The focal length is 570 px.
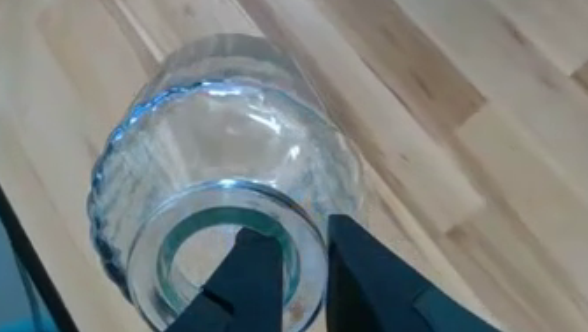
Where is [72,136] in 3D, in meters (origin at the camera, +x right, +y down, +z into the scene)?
(-0.212, -0.029, 0.530)

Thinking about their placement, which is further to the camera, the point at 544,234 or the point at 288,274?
the point at 544,234

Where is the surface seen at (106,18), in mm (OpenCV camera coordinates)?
(-175, -137, 513)

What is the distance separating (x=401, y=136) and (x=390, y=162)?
20 millimetres

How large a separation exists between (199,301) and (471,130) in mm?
347

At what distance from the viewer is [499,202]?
385 millimetres

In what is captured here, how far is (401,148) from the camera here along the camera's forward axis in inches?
16.11

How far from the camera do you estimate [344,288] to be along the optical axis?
8.8 centimetres

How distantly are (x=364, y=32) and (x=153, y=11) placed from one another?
0.19 meters

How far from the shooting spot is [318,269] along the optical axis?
0.10 metres

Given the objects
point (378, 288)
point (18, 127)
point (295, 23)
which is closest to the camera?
point (378, 288)

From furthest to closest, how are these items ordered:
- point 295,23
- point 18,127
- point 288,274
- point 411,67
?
1. point 18,127
2. point 295,23
3. point 411,67
4. point 288,274

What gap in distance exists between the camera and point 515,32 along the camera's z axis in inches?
14.96

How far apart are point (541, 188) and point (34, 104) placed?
45.8 cm

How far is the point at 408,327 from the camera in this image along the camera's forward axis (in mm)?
69

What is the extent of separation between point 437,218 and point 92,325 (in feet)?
1.08

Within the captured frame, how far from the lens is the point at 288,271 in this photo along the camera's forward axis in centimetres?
10.1

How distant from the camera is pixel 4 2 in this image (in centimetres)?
56.7

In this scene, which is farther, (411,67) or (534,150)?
(411,67)

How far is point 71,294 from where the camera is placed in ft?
1.74

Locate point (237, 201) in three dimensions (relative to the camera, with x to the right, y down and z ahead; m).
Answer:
(-0.010, 0.006, 0.097)

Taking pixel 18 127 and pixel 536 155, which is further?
pixel 18 127
